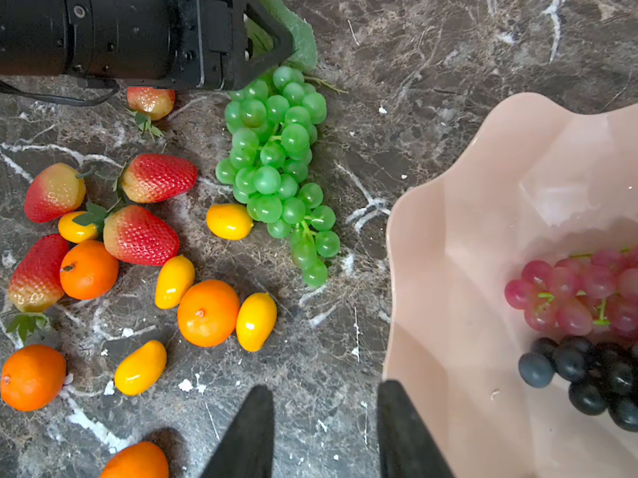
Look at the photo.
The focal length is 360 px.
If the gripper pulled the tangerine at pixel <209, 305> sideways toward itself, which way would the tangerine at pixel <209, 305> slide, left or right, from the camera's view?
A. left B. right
B. right
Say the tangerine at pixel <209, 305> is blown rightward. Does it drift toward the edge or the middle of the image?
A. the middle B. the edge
A. the middle
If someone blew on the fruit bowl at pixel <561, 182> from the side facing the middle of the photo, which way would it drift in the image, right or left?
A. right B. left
A. right
